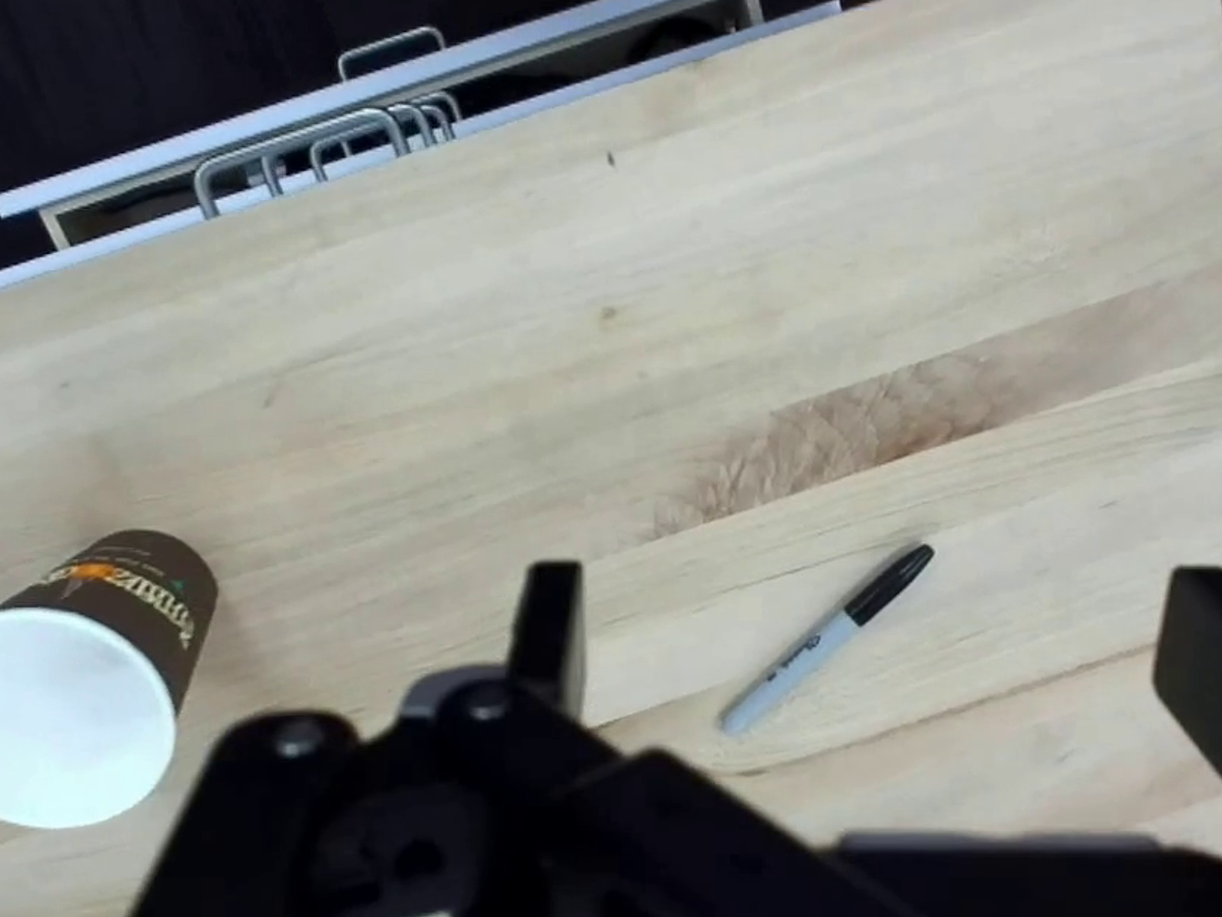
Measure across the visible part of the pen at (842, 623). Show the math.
Physical size ≈ 13.7 cm
Edges: (724, 732), (929, 545)
Size in the image = √((929 − 724)² + (732 − 545)²) = 277 px
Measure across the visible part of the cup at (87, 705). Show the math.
Physical size ≈ 8.7 cm
Edges: (19, 593), (144, 798)
Size in the image = √((144 − 19)² + (798 − 593)²) = 240 px
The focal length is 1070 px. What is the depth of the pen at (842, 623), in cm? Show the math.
Depth = focal length × physical size ÷ size in the image = 1070 × 13.7 ÷ 277 = 52.9 cm
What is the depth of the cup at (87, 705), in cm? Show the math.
Depth = focal length × physical size ÷ size in the image = 1070 × 8.7 ÷ 240 = 38.8 cm
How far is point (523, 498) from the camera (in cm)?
48.9
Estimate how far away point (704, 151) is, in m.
0.447
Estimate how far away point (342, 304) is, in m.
0.451
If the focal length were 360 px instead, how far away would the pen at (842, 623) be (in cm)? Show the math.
Depth = focal length × physical size ÷ size in the image = 360 × 13.7 ÷ 277 = 17.8 cm
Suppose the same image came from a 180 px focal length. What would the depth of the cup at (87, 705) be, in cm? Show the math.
Depth = focal length × physical size ÷ size in the image = 180 × 8.7 ÷ 240 = 6.5 cm
